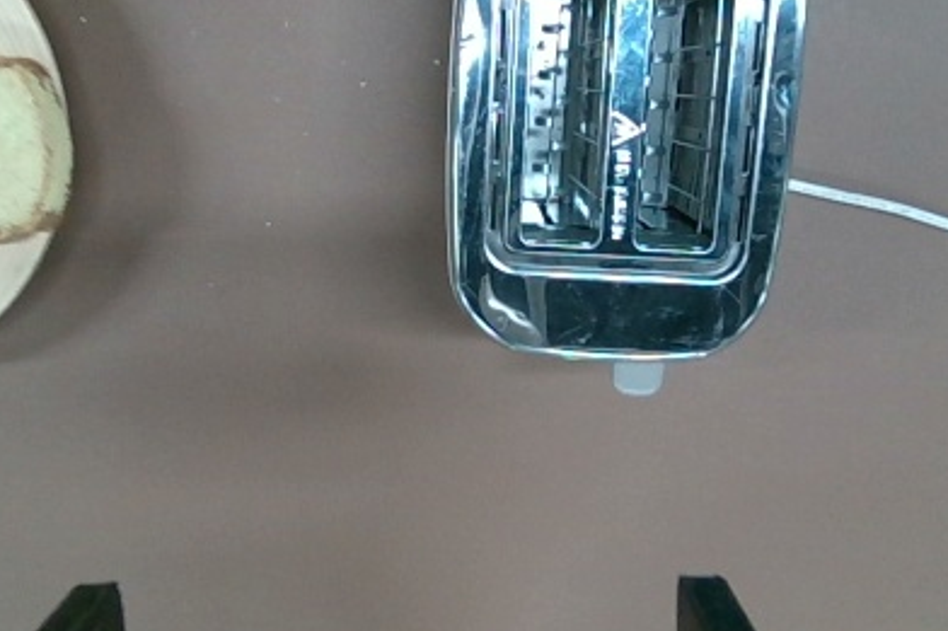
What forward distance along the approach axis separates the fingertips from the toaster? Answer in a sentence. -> Counting only the direction the gripper points, the toaster is ahead of the jaw tips by 26.3 cm.
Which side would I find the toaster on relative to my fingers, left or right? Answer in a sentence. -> The toaster is positioned to the gripper's right.
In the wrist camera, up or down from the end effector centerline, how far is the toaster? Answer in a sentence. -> From the hand camera's perspective, the toaster is offset from the gripper centerline by 9.4 cm up.
